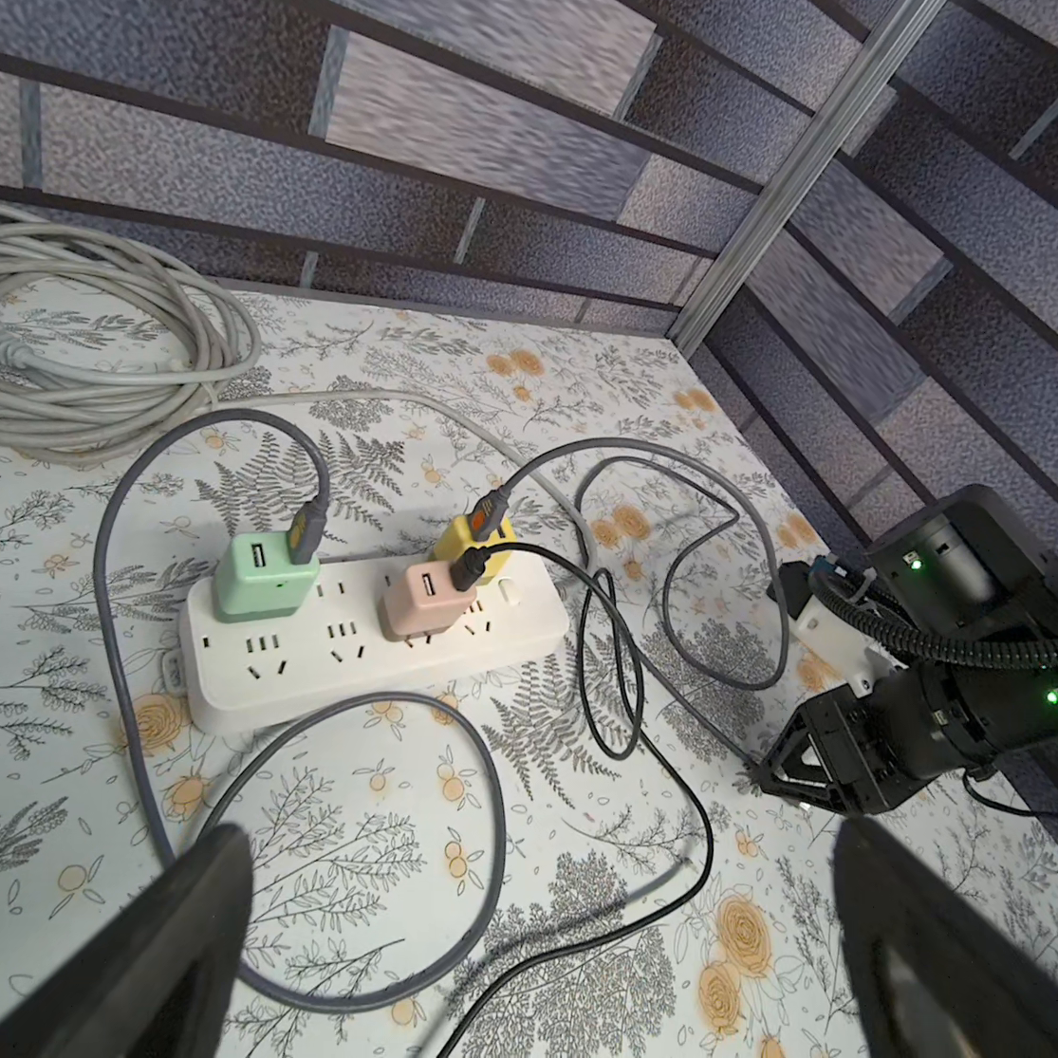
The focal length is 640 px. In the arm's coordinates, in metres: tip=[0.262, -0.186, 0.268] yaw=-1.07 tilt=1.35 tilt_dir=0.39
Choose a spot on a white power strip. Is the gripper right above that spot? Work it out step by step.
White power strip: at (371, 649)
Where the gripper would land: below the picture
Error right in the picture ≈ 0.006 m
Error up in the picture ≈ 0.175 m
Picture right, in the arm's axes = (cos(yaw), sin(yaw)) = (cos(-1.07), sin(-1.07)) = (0.480, -0.877)
Picture up, in the arm's axes = (-sin(yaw), cos(yaw)) = (0.877, 0.480)
Move = error right * picture right + error up * picture up = 0.006 * (0.480, -0.877) + 0.175 * (0.877, 0.480) = (0.156, 0.079) m
Goal = tip + move = (0.262, -0.186) + (0.156, 0.079) = (0.418, -0.107) m
Distance to move = sqrt(0.156^2 + 0.079^2) = 0.175 m
Lined up (within 0.02 m)? 0.175 >= 0.02, so no
